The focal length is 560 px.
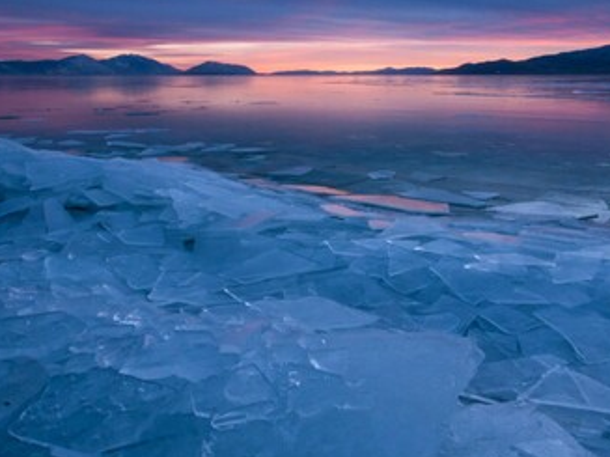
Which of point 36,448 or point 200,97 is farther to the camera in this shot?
point 200,97

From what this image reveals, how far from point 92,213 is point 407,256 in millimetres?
2639

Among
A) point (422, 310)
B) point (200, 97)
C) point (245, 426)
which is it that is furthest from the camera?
point (200, 97)

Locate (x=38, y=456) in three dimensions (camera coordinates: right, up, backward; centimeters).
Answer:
(-77, -66, -182)

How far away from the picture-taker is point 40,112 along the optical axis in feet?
53.8

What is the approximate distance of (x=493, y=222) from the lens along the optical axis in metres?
4.50

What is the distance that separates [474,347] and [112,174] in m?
4.02

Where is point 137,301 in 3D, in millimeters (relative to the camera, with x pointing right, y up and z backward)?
(-784, -335, -2829)

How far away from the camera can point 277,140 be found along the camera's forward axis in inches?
396

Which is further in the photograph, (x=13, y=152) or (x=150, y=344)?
(x=13, y=152)

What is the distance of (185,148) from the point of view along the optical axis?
9337 millimetres

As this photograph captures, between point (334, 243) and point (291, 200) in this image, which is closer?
point (334, 243)

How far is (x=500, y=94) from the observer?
25.7 m

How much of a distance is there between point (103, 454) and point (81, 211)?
10.8 ft

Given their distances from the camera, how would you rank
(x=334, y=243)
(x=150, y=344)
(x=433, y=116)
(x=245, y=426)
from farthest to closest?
(x=433, y=116) → (x=334, y=243) → (x=150, y=344) → (x=245, y=426)

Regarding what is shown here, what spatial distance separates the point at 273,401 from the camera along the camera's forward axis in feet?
6.31

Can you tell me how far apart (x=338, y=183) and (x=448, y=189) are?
1.24 m

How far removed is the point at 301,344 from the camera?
89.8 inches

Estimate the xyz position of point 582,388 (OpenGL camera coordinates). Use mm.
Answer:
(1083, -619, -2140)

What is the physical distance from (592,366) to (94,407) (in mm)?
1955

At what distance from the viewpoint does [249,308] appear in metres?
2.77

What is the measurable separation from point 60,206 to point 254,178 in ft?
8.40

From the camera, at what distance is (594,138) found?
9.38 metres
